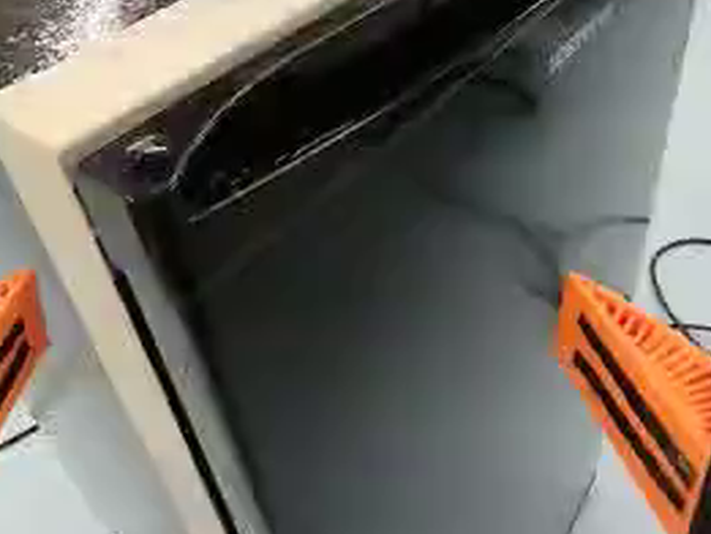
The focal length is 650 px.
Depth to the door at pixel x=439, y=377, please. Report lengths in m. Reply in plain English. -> From the lens, the door at pixel x=439, y=377 is about 0.333 meters away.
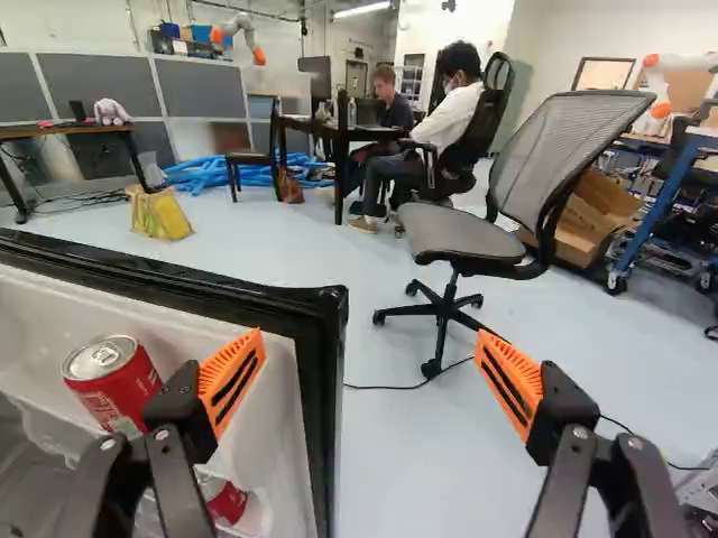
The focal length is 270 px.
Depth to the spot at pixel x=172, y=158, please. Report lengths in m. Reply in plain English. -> From the lens, the spot at pixel x=172, y=158 is about 2.877 meters away.
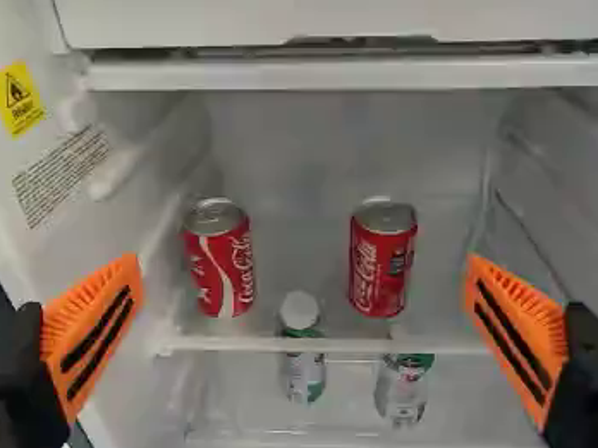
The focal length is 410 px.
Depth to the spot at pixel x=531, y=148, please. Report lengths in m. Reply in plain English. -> From the lens, the spot at pixel x=531, y=148 is about 0.455 meters away.
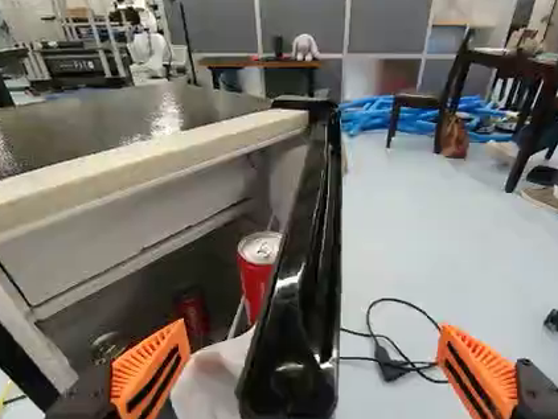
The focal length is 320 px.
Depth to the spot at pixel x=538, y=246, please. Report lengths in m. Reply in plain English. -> From the lens, the spot at pixel x=538, y=246 is about 1.508 meters away.
